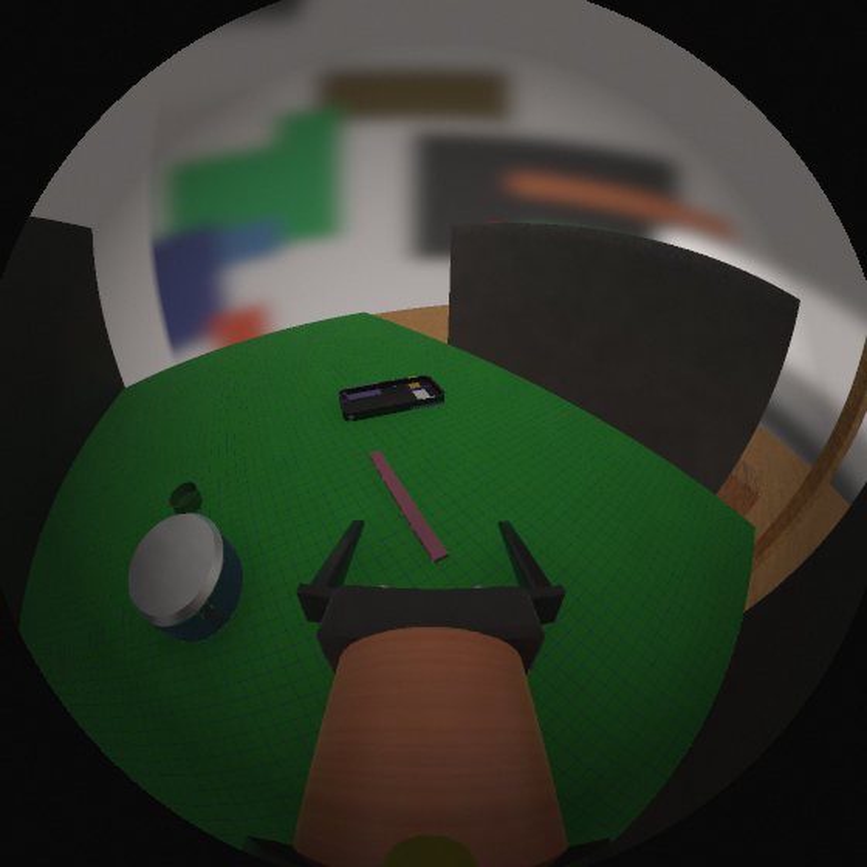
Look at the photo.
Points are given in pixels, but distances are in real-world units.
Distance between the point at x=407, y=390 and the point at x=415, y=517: 191 millimeters
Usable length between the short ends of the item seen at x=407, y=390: 112 millimeters
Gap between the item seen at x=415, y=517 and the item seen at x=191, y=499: 161 millimeters
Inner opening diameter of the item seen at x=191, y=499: 30 millimeters
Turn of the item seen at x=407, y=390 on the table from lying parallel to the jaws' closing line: 22°
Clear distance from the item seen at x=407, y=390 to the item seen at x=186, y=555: 172 millimeters
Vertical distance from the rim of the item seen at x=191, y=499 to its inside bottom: 10 millimeters
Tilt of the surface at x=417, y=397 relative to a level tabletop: 6°
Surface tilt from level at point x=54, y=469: 90°
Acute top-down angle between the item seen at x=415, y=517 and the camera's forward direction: 30°
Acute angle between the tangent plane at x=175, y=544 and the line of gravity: 90°
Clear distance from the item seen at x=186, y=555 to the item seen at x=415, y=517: 120 millimeters
